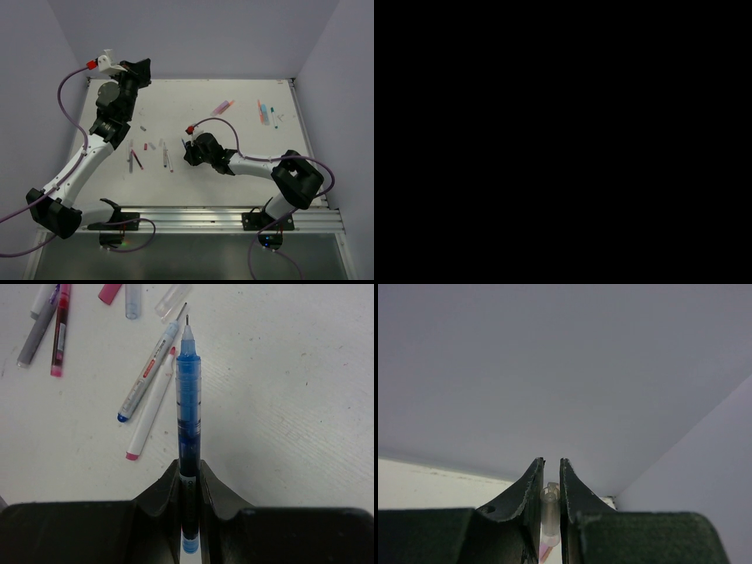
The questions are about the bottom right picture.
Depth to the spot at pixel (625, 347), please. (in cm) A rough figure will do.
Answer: I'd estimate 53 centimeters.
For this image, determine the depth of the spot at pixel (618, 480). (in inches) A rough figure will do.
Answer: Roughly 36 inches.
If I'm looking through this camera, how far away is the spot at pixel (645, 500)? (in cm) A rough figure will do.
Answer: Roughly 90 centimeters.
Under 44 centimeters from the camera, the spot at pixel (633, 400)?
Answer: no
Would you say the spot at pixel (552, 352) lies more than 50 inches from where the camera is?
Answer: no
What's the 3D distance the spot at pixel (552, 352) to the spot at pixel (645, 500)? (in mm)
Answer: Somewhere around 698 millimeters.
